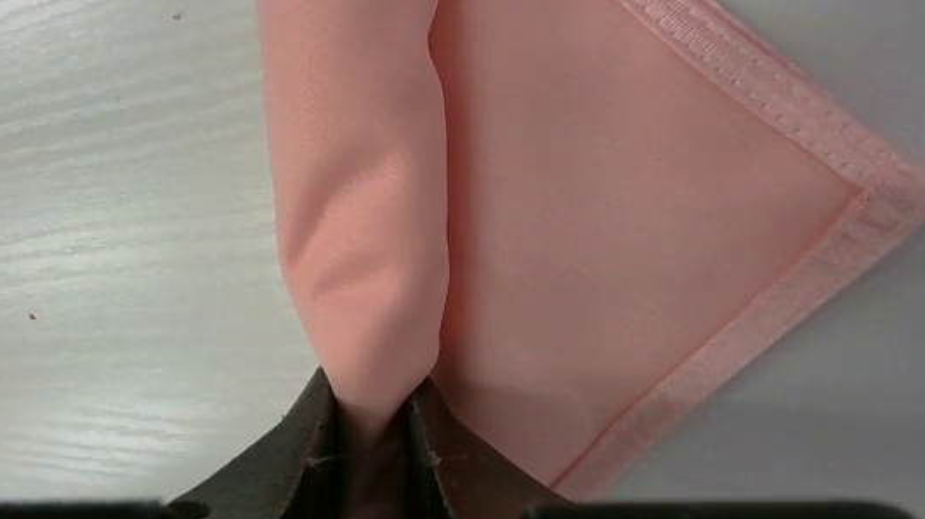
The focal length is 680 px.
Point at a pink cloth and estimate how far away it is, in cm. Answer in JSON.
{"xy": [563, 195], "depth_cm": 12.9}
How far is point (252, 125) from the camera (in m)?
0.149
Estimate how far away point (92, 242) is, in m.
0.176
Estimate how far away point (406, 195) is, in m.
0.123
